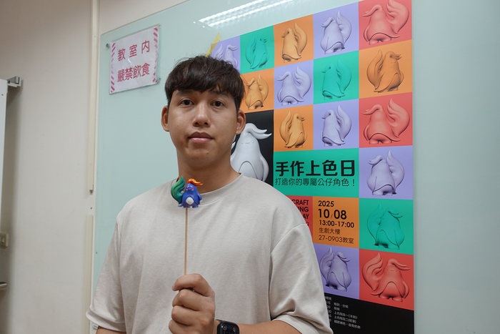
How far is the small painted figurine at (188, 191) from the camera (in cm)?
49.0
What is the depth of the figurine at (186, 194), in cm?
49.0
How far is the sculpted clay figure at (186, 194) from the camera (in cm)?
49.0
